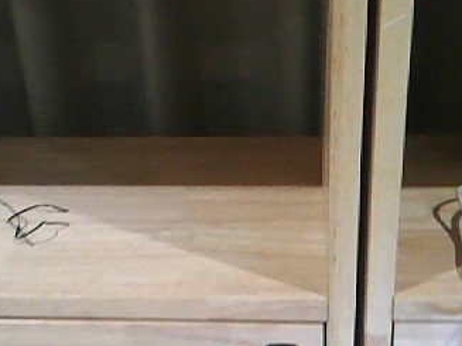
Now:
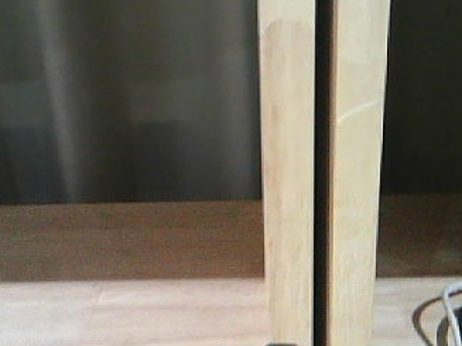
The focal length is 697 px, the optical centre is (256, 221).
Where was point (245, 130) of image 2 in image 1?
[299, 83]
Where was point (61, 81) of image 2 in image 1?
[152, 39]
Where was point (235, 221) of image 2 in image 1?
[292, 150]
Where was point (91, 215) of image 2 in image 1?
[176, 144]
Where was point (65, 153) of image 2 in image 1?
[152, 100]
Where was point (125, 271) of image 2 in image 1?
[208, 180]
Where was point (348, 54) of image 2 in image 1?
out of view
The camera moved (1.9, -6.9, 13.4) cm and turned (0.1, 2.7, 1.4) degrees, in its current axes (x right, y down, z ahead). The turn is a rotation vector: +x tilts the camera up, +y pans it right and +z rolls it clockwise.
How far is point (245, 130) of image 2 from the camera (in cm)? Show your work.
Match in image 1: (299, 83)
Lens distortion: small
Without the rotation = (299, 83) rotated by (-0.1, -2.7, -1.4) degrees = (263, 84)
Disparity in y = 84 − 130 = -46 px
Pixels from centre = 84 − 221 = -137 px
Depth = (focal length × move down − pixels from centre × move ahead) / disparity = (697 × (-6.9) − (-137) × 13.4) / (-46) = (-4809.3 − (-1835.8)) / (-46) = -2973.5 / (-46) = 64.6 cm
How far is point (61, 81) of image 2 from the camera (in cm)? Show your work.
Match in image 1: (152, 39)
Lens distortion: small
Without the rotation = (152, 39) rotated by (-0.1, -2.7, -1.4) degrees = (114, 42)
Disparity in x = 114 − 61 = 53 px
Pixels from centre = 114 − 256 = -142 px
Depth = (focal length × move right − pixels from centre × move ahead) / disparity = (697 × 1.9 − (-142) × 13.4) / 53 = (1324.3 − (-1902.8)) / 53 = 3227.1 / 53 = 60.9 cm
